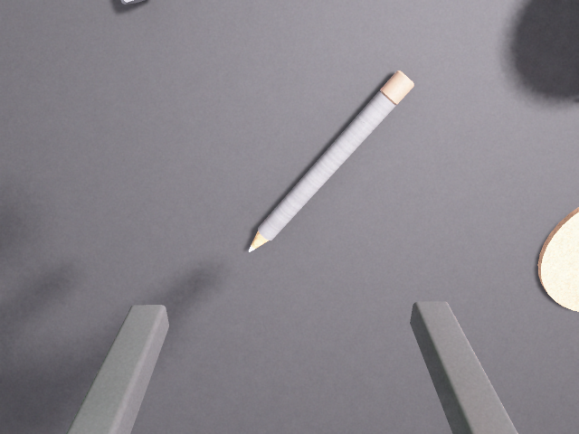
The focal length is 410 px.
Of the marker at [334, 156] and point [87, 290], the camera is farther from point [87, 290].
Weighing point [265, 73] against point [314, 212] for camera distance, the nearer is point [265, 73].
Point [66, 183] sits 26.7 cm from the camera.
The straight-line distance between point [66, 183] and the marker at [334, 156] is 17.6 cm.
